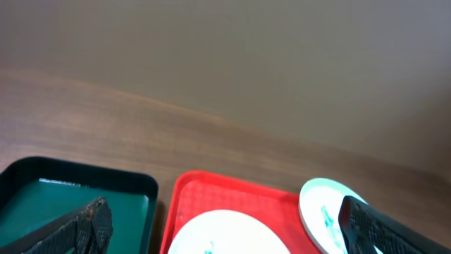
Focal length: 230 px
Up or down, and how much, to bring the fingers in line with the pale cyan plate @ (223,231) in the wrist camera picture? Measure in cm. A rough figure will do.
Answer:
down: 22 centimetres
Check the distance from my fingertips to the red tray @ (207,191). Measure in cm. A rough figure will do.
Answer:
32 centimetres
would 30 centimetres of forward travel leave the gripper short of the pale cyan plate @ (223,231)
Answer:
no
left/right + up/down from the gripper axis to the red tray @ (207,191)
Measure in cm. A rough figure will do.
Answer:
left: 3 centimetres and down: 21 centimetres
